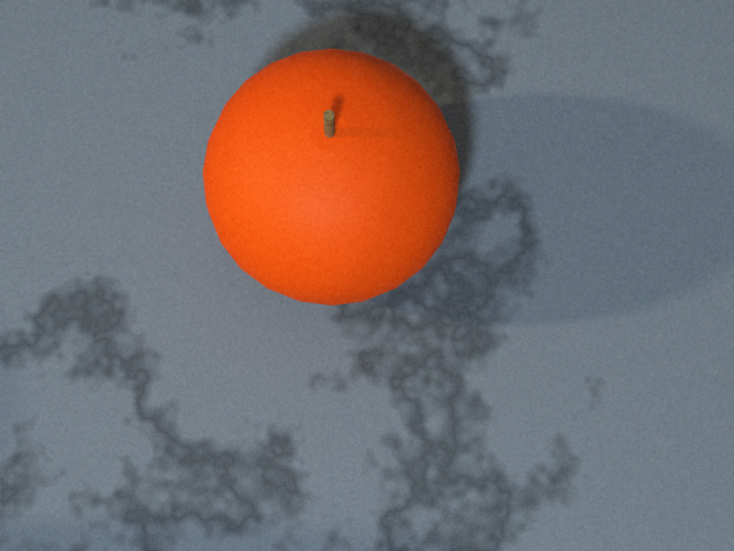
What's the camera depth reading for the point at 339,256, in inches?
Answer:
The camera is 12.9 inches from the point at 339,256.
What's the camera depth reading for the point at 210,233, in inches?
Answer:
The camera is 14.9 inches from the point at 210,233.
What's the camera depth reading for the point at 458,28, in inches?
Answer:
The camera is 15.6 inches from the point at 458,28.
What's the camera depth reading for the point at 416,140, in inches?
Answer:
The camera is 12.9 inches from the point at 416,140.
